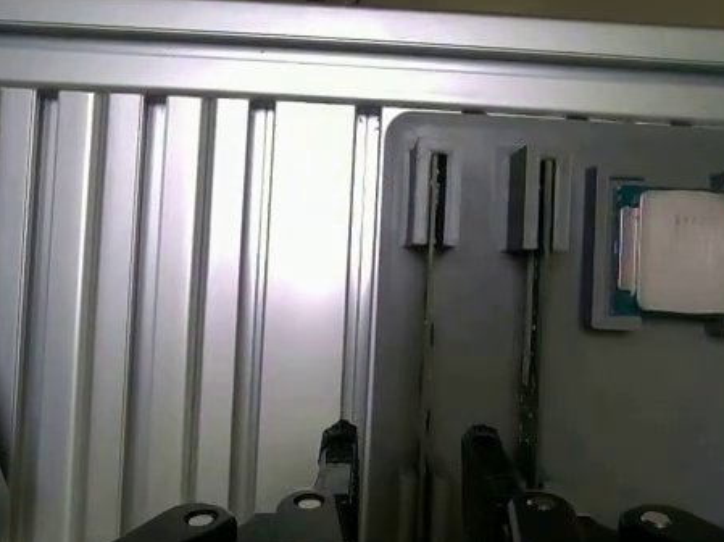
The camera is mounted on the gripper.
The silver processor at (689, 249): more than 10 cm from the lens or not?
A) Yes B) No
A) Yes
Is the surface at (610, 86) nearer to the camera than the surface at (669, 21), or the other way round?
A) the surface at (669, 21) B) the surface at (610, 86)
B) the surface at (610, 86)
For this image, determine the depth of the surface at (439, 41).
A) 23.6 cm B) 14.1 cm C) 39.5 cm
A) 23.6 cm
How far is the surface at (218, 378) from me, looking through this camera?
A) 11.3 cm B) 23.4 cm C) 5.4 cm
B) 23.4 cm
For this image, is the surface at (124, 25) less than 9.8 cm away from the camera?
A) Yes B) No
B) No
